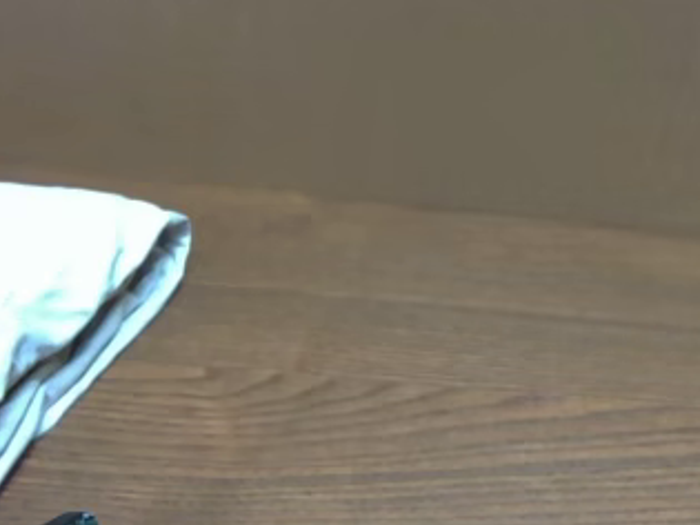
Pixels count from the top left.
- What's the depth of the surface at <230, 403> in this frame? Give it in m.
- 0.377 meters
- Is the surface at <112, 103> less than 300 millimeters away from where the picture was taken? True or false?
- false
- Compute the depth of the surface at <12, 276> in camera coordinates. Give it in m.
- 0.384 meters
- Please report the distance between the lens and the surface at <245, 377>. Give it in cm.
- 39.8 centimeters
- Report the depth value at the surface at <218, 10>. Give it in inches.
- 22.1 inches
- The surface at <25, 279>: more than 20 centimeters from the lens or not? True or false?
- true
